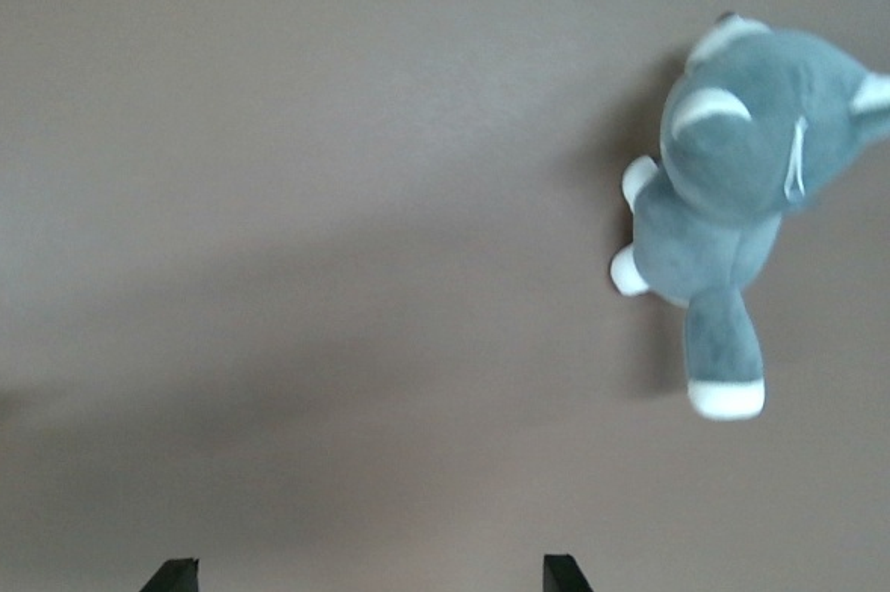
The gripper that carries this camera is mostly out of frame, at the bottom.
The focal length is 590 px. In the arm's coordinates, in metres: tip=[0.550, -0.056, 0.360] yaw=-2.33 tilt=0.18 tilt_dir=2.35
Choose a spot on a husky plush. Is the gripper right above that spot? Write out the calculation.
Husky plush: at (771, 109)
Where the gripper would land: (395, 300)
Gap right in the image: about 0.220 m
Gap up in the image: about 0.140 m
Image right, in the arm's axes = (cos(yaw), sin(yaw)) = (cos(-2.33), sin(-2.33)) = (-0.688, -0.725)
Image up, in the arm's axes = (-sin(yaw), cos(yaw)) = (0.725, -0.688)
Move = gap right * image right + gap up * image up = 0.220 * (-0.688, -0.725) + 0.140 * (0.725, -0.688) = (-0.050, -0.256) m
Target = tip + move = (0.550, -0.056) + (-0.050, -0.256) = (0.500, -0.312) m
Distance to move = sqrt((-0.050)^2 + (-0.256)^2) = 0.261 m
Lined up (within 0.02 m)? 0.261 >= 0.02, so no
